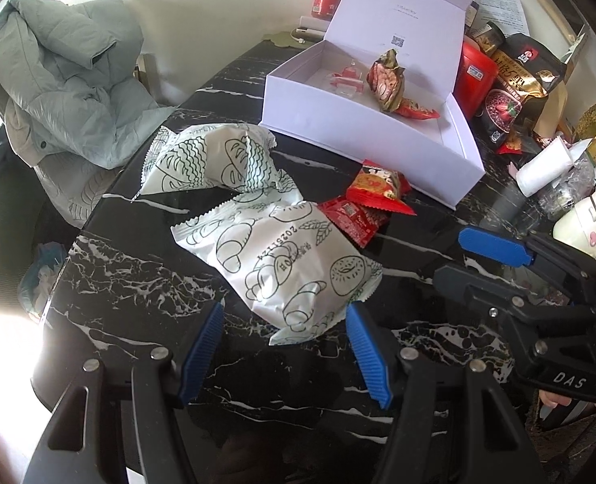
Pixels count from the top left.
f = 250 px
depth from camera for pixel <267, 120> 22.3 centimetres
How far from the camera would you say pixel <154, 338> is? 12.4 centimetres
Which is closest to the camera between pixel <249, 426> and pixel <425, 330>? pixel <249, 426>
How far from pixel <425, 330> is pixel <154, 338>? 18.4 centimetres
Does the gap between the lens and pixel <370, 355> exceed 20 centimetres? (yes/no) no
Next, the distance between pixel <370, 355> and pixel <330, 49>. 41.5 centimetres
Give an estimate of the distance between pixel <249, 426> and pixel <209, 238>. 11.0 centimetres
